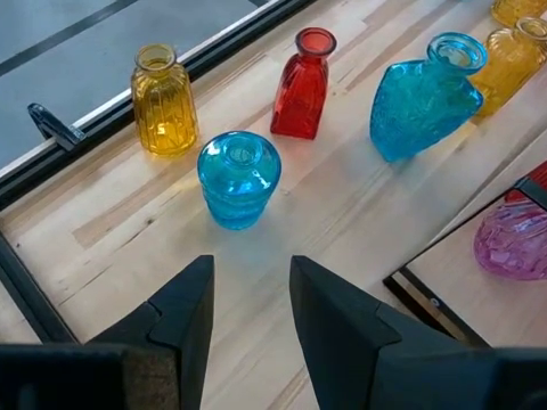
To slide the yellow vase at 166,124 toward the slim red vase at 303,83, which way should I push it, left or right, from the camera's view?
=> right
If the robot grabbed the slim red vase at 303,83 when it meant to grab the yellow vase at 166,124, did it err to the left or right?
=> right
